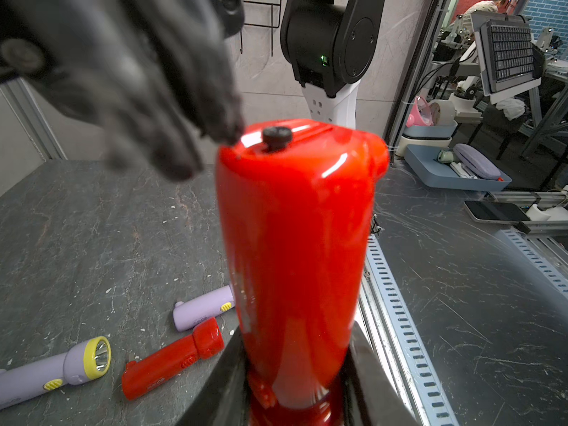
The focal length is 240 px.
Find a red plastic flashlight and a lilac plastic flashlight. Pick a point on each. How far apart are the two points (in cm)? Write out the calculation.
Red plastic flashlight: pixel (145, 375), depth ≈ 30.2 cm
Lilac plastic flashlight: pixel (74, 367), depth ≈ 29.1 cm
Difference in the image plane ≈ 8.2 cm
Depth difference = 30.2 − 29.1 = 1.1 cm
Total distance = √(difference in the image plane² + depth difference²) = √(8.2² + 1.1²) = 8.3 cm
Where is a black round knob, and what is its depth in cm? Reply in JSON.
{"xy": [277, 136], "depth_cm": 5.4}
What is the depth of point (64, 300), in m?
0.384
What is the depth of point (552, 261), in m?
0.532
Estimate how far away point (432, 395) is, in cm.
33.1
